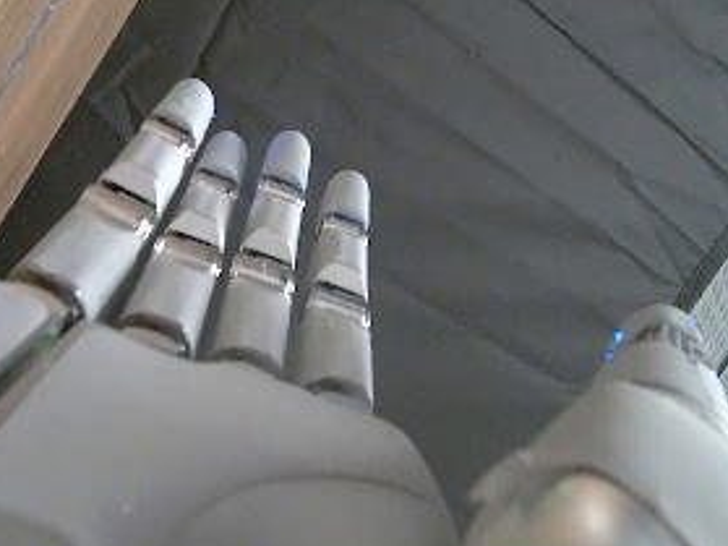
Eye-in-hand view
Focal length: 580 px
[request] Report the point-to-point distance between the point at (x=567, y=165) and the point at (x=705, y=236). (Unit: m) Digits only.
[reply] 0.249
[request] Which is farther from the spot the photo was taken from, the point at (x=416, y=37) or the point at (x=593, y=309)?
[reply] point at (x=593, y=309)
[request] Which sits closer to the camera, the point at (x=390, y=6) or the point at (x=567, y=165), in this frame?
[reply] point at (x=390, y=6)
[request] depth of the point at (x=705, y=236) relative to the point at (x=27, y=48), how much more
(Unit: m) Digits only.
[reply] 0.537
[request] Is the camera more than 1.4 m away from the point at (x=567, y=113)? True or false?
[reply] False.
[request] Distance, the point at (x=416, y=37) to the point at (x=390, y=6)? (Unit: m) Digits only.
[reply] 0.048
